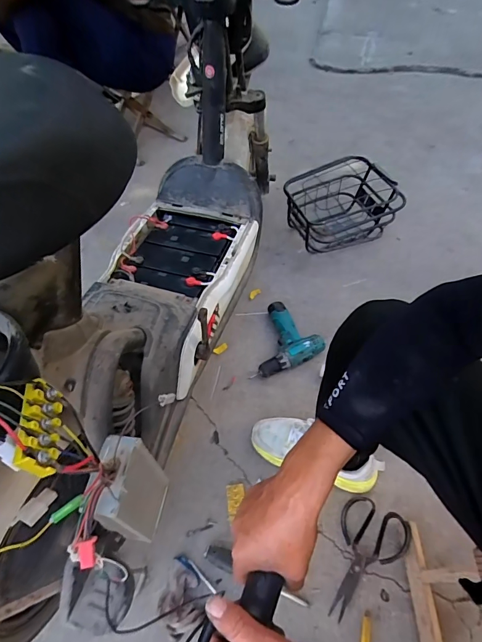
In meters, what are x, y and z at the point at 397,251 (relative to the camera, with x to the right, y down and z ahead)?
(0.511, -0.227, 1.230)

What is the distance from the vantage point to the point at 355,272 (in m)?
1.197

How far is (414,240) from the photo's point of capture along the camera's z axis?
1235 mm

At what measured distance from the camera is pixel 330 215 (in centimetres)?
125.7

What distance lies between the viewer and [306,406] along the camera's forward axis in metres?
0.915

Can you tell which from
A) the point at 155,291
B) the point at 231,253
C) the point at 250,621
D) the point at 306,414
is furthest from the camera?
the point at 306,414

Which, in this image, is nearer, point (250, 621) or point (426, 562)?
point (250, 621)

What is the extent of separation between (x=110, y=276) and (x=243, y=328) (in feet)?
1.374

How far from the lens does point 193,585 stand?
2.294ft

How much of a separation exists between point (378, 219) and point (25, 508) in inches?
43.11

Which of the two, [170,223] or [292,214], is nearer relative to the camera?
[170,223]

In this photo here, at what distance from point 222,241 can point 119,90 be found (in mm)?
788

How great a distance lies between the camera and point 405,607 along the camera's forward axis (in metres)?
0.684

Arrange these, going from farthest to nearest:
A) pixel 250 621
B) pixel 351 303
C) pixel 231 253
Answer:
pixel 351 303, pixel 231 253, pixel 250 621

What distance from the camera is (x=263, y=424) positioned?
841mm

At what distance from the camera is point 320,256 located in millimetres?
1193

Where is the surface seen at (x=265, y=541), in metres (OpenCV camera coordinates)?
(0.023, 0.207, 0.352)

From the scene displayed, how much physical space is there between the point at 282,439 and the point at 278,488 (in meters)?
0.463

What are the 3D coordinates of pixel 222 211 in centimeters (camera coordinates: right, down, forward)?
(-4.2, -25.3, 86.9)

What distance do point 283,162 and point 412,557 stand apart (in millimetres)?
1387

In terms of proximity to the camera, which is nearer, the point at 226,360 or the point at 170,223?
the point at 170,223

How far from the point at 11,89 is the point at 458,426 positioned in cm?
54.9

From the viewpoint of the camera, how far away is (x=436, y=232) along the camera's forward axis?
4.102ft
